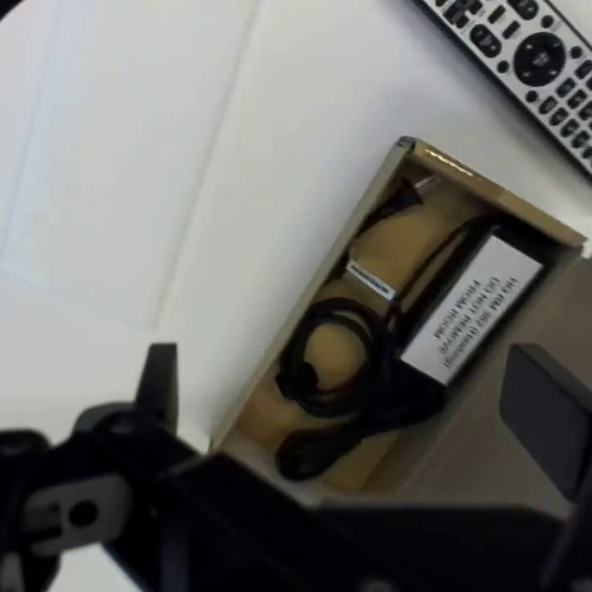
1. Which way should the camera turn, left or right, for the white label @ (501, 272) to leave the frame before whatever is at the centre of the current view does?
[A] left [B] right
[A]
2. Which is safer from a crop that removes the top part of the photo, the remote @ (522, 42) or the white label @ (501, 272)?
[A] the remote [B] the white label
[B]
